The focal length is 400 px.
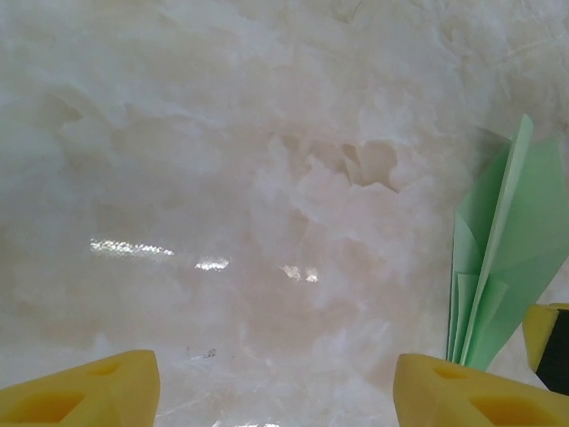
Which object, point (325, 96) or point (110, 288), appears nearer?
point (110, 288)

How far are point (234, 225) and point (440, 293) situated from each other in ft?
0.467

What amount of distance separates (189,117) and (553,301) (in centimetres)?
31.0

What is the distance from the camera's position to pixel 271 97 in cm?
18.3

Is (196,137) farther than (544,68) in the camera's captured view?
No

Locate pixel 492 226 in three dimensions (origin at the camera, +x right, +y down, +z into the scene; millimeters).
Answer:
(133, 8, 254)

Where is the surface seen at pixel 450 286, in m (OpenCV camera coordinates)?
(0.103, 0.045, 0.245)

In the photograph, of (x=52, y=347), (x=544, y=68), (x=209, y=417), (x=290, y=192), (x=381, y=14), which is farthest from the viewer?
(x=544, y=68)

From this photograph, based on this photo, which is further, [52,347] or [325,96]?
[325,96]

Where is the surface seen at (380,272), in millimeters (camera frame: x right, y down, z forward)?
(52, 32, 215)

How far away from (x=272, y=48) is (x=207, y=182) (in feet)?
0.234

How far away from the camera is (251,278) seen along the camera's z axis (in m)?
0.174

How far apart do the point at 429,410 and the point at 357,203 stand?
0.140 meters

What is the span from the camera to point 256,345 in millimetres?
174

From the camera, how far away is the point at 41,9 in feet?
0.445

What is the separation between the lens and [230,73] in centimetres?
17.2

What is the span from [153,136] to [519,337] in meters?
0.282

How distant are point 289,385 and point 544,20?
333mm

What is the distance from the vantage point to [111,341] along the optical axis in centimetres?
14.3

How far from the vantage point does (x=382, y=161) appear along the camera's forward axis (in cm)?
21.8

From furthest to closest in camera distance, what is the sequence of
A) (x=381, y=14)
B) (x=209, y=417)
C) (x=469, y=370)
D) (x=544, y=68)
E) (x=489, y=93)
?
(x=544, y=68) > (x=489, y=93) > (x=381, y=14) > (x=209, y=417) > (x=469, y=370)

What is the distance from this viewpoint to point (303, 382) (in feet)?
0.611

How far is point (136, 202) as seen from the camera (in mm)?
150
